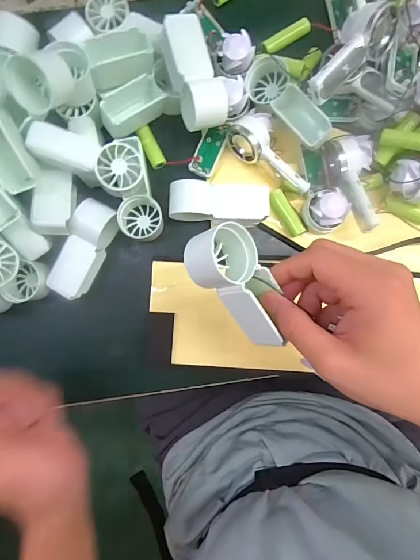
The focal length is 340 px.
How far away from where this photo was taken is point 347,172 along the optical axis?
0.314 metres

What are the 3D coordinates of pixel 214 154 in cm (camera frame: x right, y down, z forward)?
(0.4, -12.5, 34.1)

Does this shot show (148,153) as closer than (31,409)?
No

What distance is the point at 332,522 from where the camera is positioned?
0.288 metres

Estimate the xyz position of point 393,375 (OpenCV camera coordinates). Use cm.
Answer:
(10.4, 5.4, 19.4)

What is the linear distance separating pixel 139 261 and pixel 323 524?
0.943 ft

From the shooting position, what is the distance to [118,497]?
91.0cm

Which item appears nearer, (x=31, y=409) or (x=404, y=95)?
(x=31, y=409)

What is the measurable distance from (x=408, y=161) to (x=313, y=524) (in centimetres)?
33.3

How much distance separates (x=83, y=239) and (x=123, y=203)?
0.049m

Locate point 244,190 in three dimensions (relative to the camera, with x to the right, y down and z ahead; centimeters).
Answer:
(3.3, -8.6, 32.8)

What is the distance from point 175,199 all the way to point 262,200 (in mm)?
82

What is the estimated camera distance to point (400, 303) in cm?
19.3

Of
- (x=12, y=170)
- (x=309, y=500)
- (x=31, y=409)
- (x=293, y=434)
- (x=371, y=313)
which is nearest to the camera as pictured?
(x=371, y=313)

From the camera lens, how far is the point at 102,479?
0.908 m

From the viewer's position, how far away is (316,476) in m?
0.366

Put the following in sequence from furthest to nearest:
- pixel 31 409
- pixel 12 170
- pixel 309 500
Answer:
pixel 309 500, pixel 12 170, pixel 31 409

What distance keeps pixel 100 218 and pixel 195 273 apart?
12.9 cm

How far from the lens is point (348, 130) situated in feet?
1.130

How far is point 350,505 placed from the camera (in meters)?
0.301

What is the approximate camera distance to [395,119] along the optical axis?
1.028ft

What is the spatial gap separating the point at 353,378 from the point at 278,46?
31.8 cm

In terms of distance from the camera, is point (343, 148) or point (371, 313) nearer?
point (371, 313)
